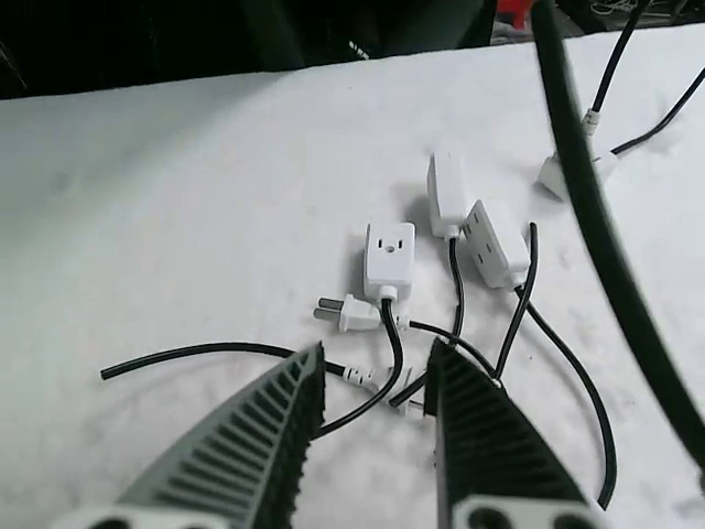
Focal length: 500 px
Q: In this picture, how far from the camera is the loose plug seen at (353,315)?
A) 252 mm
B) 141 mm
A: A
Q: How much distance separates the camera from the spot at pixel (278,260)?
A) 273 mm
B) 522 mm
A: A
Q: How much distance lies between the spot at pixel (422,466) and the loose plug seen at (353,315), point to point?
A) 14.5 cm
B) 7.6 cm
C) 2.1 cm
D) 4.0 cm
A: B
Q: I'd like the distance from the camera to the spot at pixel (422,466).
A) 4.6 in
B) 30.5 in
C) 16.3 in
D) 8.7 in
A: D
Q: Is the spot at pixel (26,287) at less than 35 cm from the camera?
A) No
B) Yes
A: B
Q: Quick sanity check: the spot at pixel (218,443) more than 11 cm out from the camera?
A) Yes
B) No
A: B
